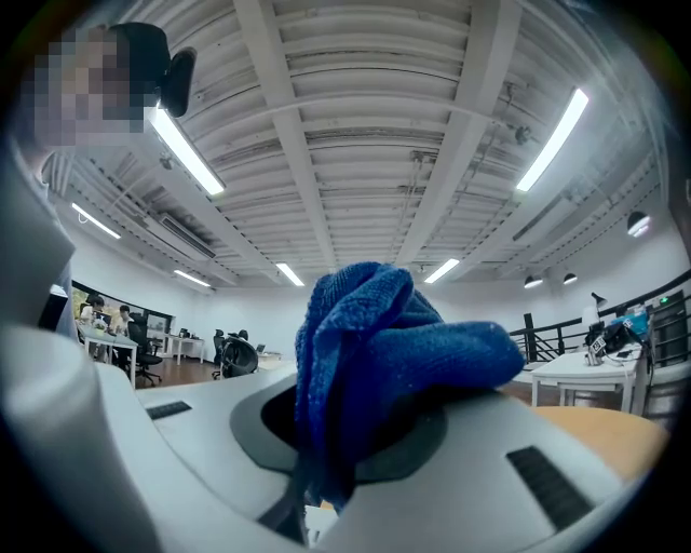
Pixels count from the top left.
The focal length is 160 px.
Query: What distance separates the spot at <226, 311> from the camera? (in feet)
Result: 13.1ft.
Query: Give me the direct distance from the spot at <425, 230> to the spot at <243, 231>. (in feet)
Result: 10.0ft.
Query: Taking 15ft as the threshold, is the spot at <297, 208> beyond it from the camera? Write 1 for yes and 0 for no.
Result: 0
